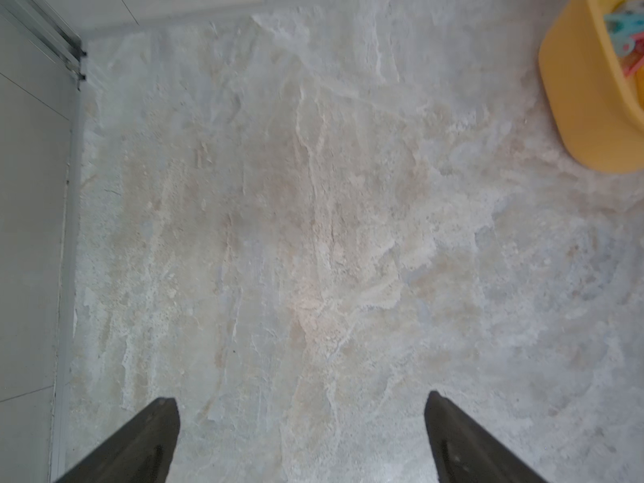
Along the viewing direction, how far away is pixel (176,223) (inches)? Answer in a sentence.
Pixel (176,223) sits about 10.2 inches away.
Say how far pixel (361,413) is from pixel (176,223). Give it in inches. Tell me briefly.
~9.2 inches
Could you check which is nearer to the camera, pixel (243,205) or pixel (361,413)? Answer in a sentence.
It's pixel (361,413).
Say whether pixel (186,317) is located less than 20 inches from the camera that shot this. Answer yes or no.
yes
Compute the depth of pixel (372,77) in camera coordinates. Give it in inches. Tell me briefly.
Somewhere near 10.9 inches.
